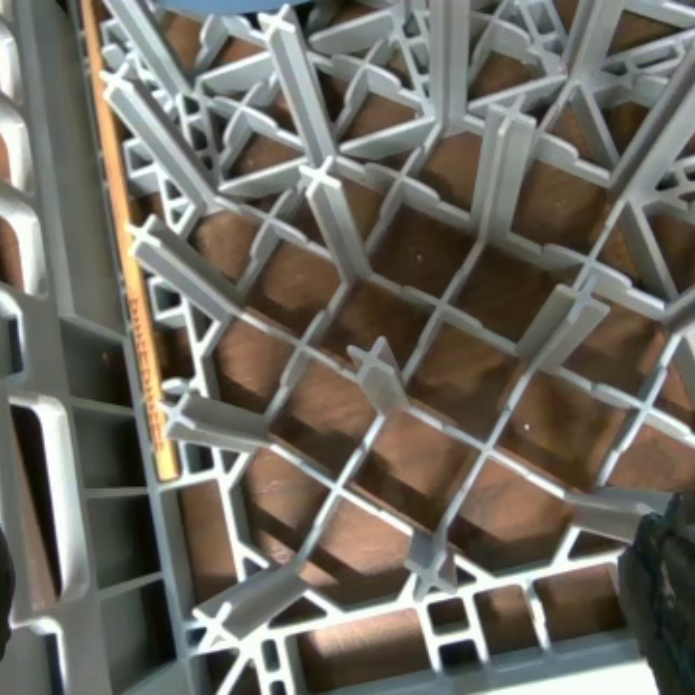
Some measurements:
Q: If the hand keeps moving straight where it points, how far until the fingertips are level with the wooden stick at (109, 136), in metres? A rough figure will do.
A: Roughly 0.21 m.
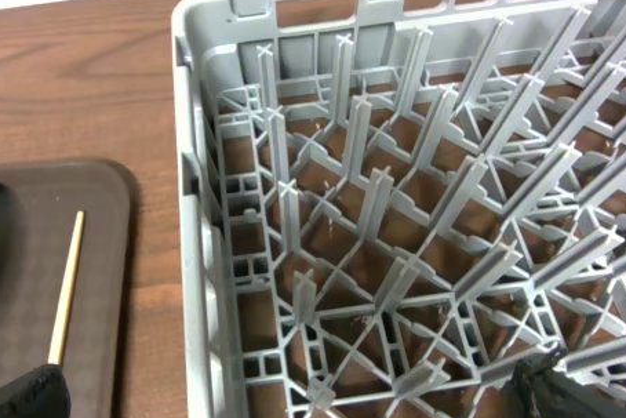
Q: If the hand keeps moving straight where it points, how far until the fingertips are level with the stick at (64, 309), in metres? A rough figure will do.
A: Roughly 0.19 m.
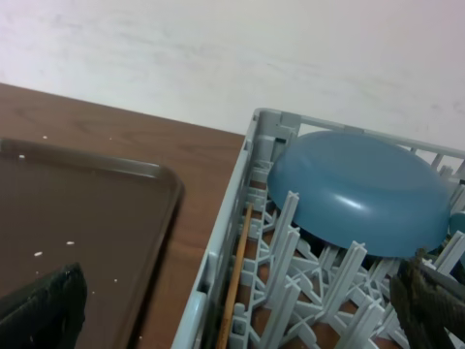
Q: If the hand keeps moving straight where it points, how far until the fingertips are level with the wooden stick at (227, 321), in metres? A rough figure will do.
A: Roughly 0.10 m.
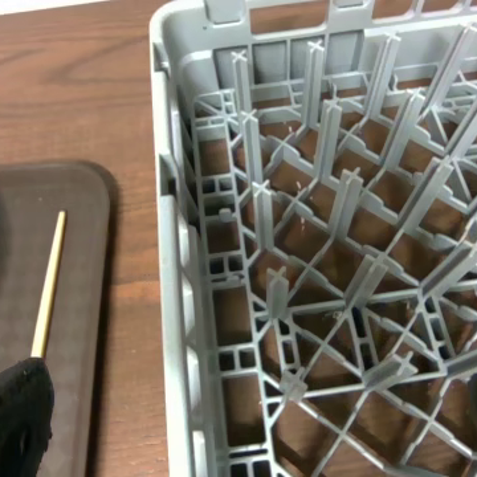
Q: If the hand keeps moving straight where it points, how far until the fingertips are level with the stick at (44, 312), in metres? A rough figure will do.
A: Roughly 0.19 m.
